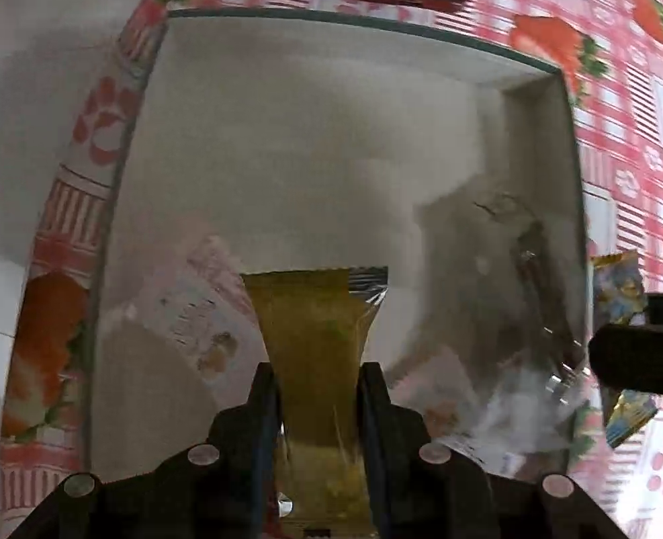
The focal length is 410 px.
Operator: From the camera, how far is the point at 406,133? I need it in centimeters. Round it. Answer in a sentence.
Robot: The distance between the lens and the point at 406,133 is 19 centimeters.
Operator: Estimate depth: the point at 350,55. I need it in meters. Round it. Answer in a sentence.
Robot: Along the camera's viewing axis, the point at 350,55 is 0.19 meters out.
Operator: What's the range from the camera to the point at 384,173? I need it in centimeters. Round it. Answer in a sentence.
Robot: From the lens, the point at 384,173 is about 19 centimeters away.
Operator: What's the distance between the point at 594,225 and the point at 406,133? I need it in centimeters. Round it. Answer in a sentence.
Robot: Taking depth into account, the point at 594,225 and the point at 406,133 are 12 centimeters apart.
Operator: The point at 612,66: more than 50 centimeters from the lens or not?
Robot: no
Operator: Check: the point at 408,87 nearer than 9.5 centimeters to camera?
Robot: no
